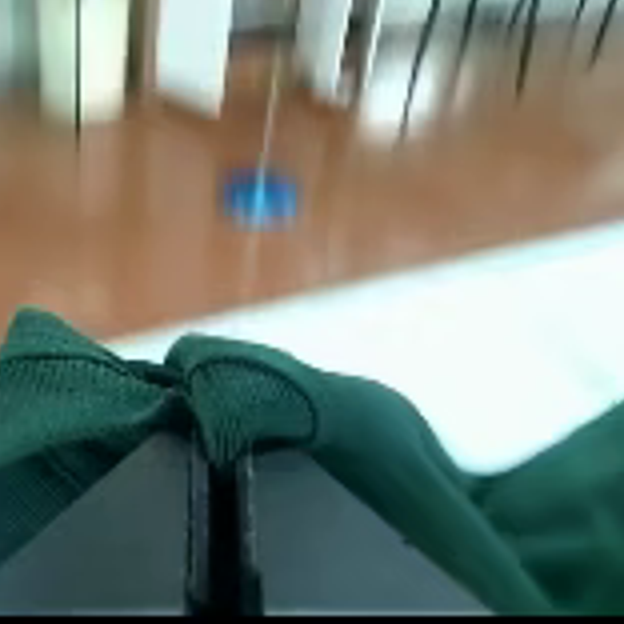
Estimate, in the real 3D scene, the distance from pixel column 178, row 2 to pixel column 66, row 14. (Unit: metres)
~0.23 m.
Let me know the depth of pixel column 246, row 2. (Unit: metres)
~1.97 m.
How far does the camera sit from pixel column 510, row 398? (Unit: metres)
~1.03 m.
distance camera pixel column 2, row 62
(Unit: metres)
~1.73 m.
Now determine: pixel column 314, row 342 or pixel column 14, row 14, which is farther from the camera?
Pixel column 14, row 14.
camera to pixel column 178, row 2 distance pls
(Unit: metres)
~1.80 m.
How far back from the lens is pixel column 66, row 14? (Unit: metres)
~1.69 m.
